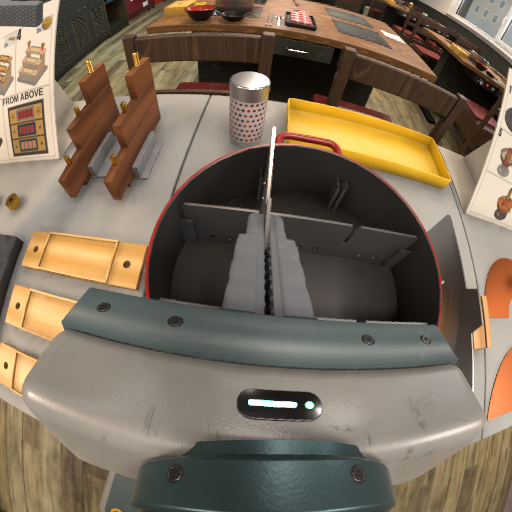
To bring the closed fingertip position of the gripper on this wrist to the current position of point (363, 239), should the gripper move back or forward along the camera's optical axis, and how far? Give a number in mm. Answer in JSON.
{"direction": "forward", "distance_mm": 66}

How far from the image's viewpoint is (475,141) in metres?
1.375

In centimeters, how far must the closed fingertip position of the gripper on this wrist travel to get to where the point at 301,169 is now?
14.6

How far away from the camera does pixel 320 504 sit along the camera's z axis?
0.026m

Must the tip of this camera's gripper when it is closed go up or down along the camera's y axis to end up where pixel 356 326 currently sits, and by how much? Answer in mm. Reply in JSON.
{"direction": "down", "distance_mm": 45}

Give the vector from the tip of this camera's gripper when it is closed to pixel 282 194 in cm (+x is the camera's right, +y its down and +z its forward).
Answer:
(3.0, -6.2, 14.5)

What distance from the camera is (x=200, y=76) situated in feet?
4.091

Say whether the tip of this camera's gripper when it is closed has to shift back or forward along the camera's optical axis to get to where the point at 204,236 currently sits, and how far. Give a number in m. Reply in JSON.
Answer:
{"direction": "forward", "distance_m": 0.096}

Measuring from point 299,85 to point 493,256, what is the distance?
4.394 ft

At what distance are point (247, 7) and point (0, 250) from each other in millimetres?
1200

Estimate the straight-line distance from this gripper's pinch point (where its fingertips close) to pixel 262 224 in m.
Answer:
0.027

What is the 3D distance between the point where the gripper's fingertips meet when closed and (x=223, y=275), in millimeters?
110

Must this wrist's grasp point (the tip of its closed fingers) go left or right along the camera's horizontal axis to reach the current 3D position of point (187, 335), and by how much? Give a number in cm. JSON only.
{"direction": "left", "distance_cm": 2.5}

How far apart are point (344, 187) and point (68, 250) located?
14.44 inches

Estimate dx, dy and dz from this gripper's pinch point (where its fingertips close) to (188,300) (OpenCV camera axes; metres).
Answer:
(-0.081, 0.071, 0.075)

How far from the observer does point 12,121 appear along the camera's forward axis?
30.1 cm

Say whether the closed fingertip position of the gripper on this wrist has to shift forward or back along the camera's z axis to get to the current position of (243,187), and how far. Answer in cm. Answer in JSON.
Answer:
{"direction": "forward", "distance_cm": 12.0}

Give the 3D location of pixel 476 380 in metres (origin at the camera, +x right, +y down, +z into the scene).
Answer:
(0.331, 0.187, 0.264)

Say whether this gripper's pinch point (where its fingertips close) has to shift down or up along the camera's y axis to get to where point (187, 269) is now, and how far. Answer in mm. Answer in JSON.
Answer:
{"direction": "down", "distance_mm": 37}

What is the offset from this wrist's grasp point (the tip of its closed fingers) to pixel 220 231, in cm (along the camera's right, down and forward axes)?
(-4.6, -0.5, 8.2)
